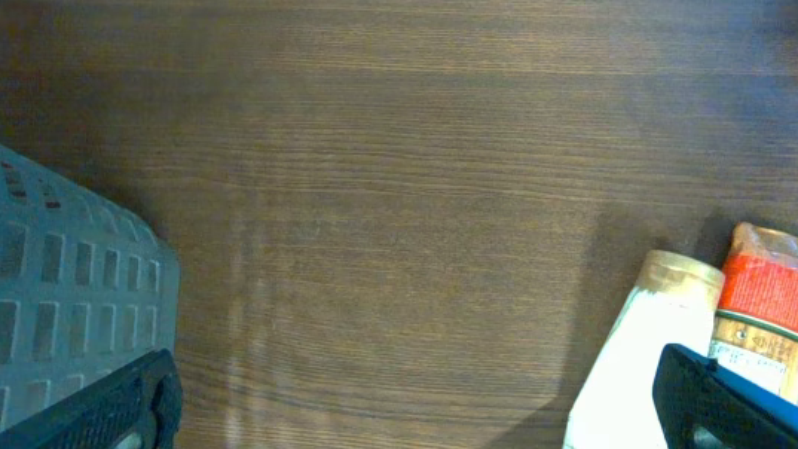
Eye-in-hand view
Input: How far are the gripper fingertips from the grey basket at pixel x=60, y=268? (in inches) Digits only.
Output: 9.5
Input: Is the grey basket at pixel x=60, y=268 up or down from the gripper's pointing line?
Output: down
